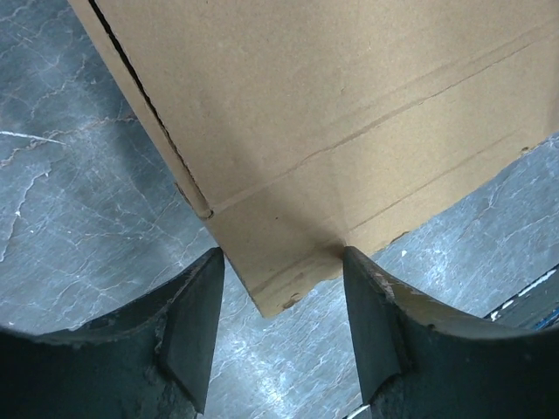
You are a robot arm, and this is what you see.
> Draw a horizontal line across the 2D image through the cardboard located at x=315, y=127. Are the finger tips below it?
yes
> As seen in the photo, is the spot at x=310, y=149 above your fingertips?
yes
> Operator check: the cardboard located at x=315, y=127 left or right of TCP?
right
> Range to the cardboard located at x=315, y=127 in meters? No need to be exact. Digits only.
0.12
